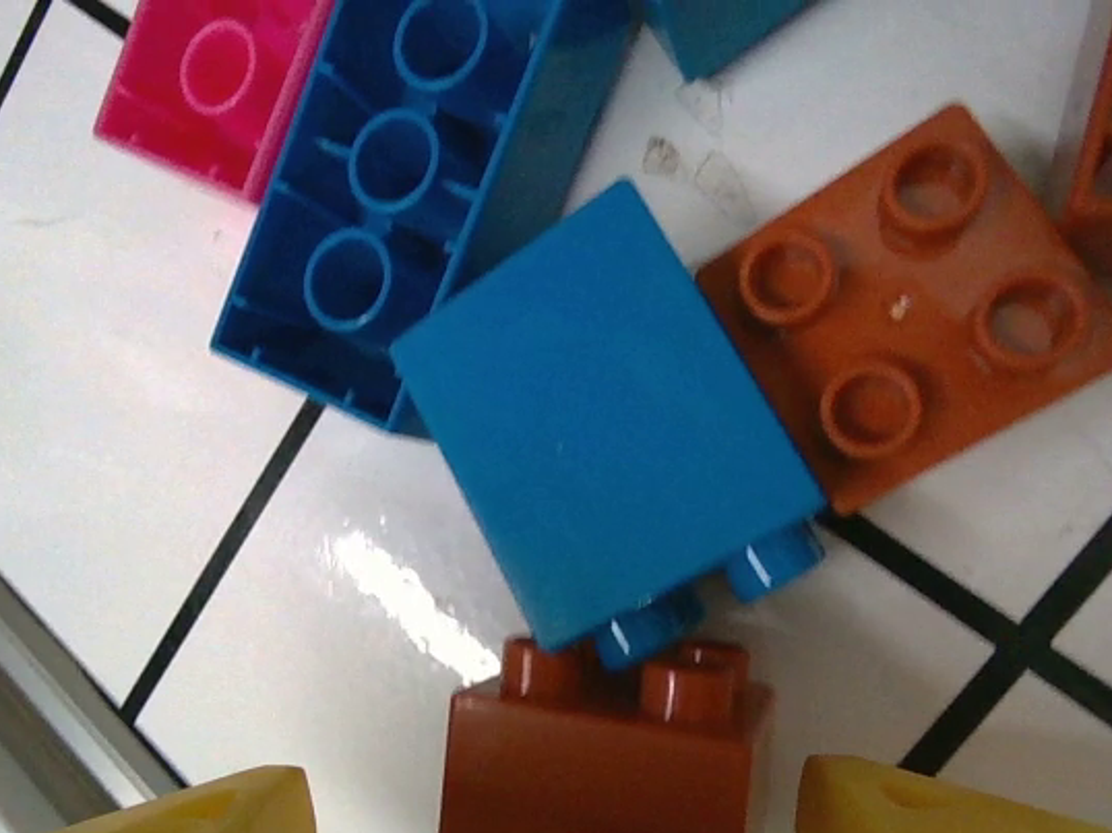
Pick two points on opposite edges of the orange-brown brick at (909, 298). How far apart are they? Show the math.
Actual size ~ 3.1 cm
Endpoints: (838, 180), (990, 433)
Apparent size = sqrt((990 - 838)**2 + (433 - 180)**2) = 295 px
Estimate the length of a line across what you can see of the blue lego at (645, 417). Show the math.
Actual size ~ 3.1 cm
Endpoints: (477, 518), (741, 360)
Apparent size = sqrt((741 - 477)**2 + (518 - 360)**2) = 308 px
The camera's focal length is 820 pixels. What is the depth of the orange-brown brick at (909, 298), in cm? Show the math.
Depth = focal length * actual size / apparent size = 820 * 3.1 / 295 = 8.6 cm
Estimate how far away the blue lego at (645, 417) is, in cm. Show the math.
Depth = focal length * actual size / apparent size = 820 * 3.1 / 308 = 8.3 cm
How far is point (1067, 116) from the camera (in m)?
0.09
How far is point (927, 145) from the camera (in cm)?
8.2
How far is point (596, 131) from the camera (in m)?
0.12
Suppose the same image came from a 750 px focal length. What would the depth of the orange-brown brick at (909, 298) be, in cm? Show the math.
Depth = focal length * actual size / apparent size = 750 * 3.1 / 295 = 7.9 cm
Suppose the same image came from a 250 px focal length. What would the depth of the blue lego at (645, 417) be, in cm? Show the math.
Depth = focal length * actual size / apparent size = 250 * 3.1 / 308 = 2.5 cm
